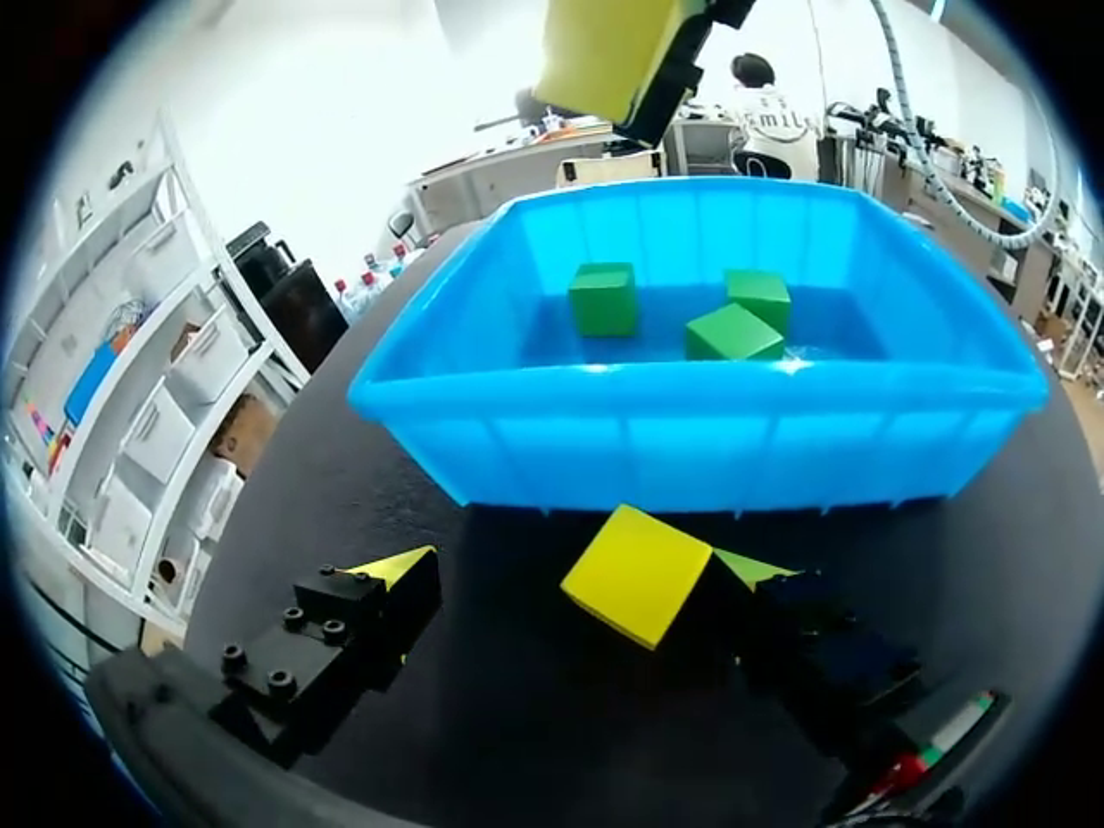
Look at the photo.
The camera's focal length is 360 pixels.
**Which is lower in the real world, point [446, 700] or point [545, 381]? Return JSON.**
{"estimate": "point [446, 700]"}

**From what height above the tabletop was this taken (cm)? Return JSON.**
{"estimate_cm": 12.3}

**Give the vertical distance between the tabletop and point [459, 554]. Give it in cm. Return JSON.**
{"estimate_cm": 0.0}

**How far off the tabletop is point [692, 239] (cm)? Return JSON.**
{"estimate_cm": 3.6}

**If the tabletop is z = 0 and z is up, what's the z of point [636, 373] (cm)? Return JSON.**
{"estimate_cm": 7.2}

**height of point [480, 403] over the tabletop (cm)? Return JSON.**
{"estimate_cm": 6.8}

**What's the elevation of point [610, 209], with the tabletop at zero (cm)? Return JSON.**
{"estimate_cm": 5.7}

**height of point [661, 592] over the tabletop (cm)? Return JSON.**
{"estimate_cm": 2.9}

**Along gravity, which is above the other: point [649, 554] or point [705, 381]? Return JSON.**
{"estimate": "point [705, 381]"}

